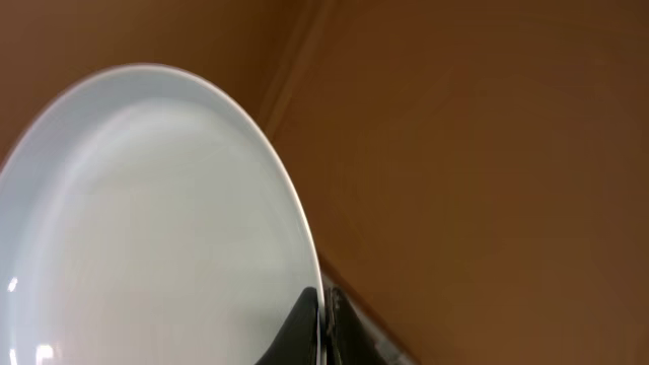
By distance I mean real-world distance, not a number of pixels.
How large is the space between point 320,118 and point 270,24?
0.169 metres

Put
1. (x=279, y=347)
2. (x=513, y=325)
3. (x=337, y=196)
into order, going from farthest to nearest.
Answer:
1. (x=337, y=196)
2. (x=513, y=325)
3. (x=279, y=347)

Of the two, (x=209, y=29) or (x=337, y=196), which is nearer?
(x=209, y=29)

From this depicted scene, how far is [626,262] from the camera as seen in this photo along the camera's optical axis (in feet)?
1.270

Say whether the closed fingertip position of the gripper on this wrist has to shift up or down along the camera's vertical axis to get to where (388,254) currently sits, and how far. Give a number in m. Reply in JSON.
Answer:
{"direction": "down", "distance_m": 0.088}

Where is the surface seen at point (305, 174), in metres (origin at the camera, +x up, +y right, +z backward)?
(0.012, -0.029, -0.615)

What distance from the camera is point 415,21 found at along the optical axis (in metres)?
0.458

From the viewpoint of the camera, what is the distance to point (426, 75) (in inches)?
18.26

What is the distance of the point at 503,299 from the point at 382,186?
23.8 cm

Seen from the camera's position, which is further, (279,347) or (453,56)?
(453,56)

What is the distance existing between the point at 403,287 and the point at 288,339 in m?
0.528

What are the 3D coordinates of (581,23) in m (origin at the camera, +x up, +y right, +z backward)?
(0.177, 0.292, -0.365)

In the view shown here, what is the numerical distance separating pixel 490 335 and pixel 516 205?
205mm

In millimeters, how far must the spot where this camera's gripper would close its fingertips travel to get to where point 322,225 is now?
522

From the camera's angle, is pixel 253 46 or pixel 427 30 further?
pixel 253 46

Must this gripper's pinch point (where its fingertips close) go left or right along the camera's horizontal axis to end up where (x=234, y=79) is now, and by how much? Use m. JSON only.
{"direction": "left", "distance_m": 0.144}

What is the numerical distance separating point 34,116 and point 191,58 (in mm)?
197

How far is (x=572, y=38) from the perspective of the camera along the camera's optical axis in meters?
0.372

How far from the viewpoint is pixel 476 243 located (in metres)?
0.473

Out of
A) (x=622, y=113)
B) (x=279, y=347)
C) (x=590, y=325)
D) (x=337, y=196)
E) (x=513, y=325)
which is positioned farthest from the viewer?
(x=337, y=196)

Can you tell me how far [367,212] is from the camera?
0.556m

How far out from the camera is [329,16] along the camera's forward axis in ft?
1.735

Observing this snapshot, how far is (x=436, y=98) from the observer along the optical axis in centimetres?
46.2

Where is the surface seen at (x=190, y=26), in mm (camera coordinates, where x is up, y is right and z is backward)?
(204, -173, -430)

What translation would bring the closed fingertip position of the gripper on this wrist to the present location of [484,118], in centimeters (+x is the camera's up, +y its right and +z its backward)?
(11.9, 21.7, -34.0)

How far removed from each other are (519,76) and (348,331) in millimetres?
445

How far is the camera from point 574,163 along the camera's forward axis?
1.290 feet
